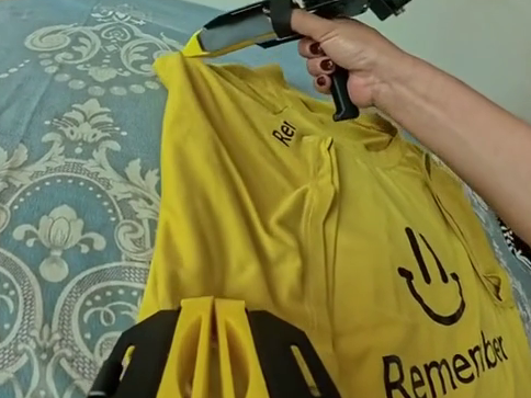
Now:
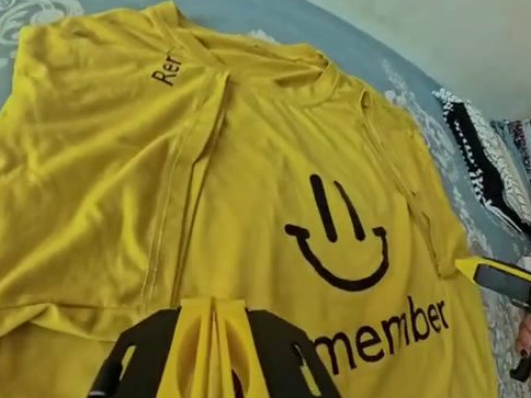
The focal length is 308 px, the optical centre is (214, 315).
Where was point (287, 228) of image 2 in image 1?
[399, 270]
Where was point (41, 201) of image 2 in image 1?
[223, 222]
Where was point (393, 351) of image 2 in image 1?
[478, 375]
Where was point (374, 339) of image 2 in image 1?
[465, 365]
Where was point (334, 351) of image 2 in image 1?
[441, 374]
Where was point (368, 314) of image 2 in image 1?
[457, 344]
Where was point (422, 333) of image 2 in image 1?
[492, 362]
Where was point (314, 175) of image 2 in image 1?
[407, 228]
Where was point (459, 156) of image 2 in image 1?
[491, 212]
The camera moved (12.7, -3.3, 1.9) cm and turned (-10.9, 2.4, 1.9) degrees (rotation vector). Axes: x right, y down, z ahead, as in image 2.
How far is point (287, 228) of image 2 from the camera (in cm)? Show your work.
Match in image 1: (399, 270)
Lens distortion: too large to triangulate
Depth ≈ 29.7 cm
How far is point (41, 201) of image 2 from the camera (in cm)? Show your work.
Match in image 1: (223, 222)
Lens distortion: too large to triangulate
Depth ≈ 20.6 cm
